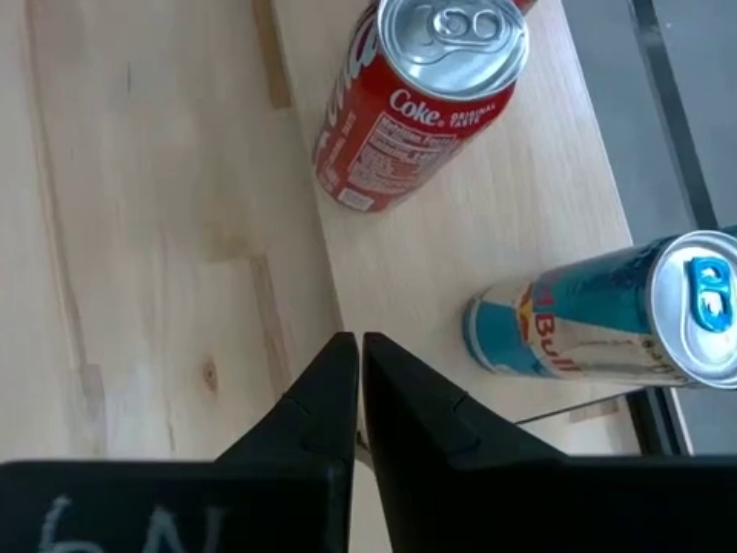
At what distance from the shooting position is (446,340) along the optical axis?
290 mm

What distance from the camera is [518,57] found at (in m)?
0.177

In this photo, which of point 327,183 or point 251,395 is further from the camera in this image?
point 251,395

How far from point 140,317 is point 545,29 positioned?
32.5 cm

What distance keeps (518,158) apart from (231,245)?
189 mm

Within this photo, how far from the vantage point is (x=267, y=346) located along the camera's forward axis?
305 mm

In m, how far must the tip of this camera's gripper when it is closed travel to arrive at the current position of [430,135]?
0.105

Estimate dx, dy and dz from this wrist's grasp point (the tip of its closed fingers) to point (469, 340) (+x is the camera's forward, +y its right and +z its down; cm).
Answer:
(17.5, 5.5, 1.8)

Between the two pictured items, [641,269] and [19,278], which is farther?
[19,278]

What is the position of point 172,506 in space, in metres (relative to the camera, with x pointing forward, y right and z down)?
(0.033, -0.013, 0.016)

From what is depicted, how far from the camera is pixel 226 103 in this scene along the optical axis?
32.1 cm

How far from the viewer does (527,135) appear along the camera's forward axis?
328 millimetres

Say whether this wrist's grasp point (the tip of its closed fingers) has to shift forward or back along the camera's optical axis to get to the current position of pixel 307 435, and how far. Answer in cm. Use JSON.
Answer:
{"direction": "back", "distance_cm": 4.7}

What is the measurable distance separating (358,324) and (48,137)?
0.727 ft

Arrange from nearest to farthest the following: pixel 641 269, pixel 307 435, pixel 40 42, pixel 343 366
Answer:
pixel 307 435 → pixel 343 366 → pixel 641 269 → pixel 40 42

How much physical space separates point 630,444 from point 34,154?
17.14 inches

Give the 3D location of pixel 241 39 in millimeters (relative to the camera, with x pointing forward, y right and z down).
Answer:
(331, -87, -162)

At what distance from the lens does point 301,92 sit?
11.43 inches

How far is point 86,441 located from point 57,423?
0.76 inches

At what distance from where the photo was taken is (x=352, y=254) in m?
0.283

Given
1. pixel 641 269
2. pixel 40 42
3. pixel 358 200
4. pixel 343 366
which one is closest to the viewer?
pixel 343 366

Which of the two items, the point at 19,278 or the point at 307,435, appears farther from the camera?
the point at 19,278

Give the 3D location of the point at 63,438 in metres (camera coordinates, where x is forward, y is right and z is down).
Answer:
(0.265, -0.172, 0.091)

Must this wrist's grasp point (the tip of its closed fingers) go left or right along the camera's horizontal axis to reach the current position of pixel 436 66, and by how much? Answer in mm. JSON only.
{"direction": "right", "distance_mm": 23}

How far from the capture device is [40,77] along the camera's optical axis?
29.1 centimetres

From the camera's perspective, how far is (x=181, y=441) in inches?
11.12
